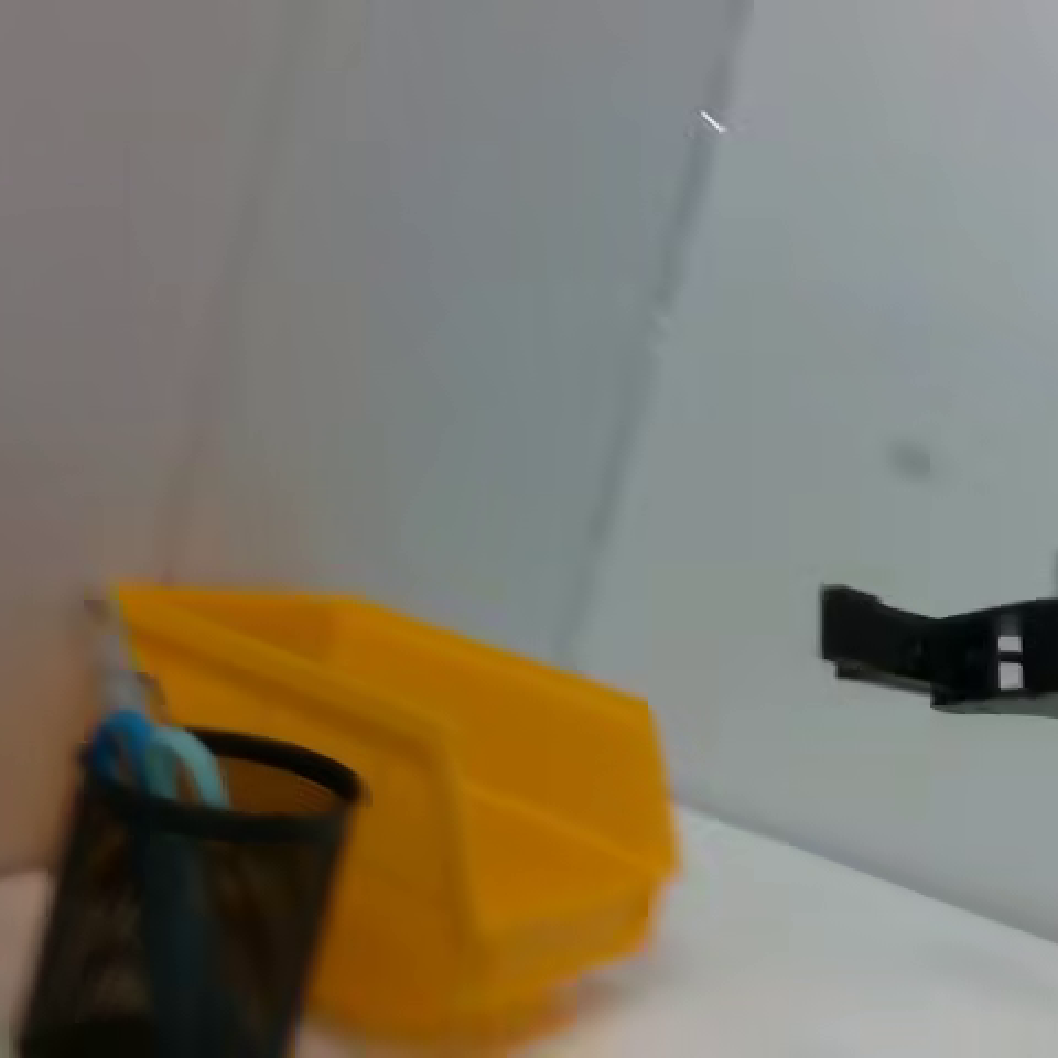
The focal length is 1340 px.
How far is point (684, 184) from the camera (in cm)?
91.8
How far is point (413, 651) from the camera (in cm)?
62.9
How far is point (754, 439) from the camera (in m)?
0.91
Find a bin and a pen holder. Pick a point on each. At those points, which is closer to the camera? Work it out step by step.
Bin: pixel (492, 816), depth ≈ 59.5 cm
Pen holder: pixel (173, 915), depth ≈ 36.5 cm
Depths: 36.5 < 59.5
Closer: pen holder
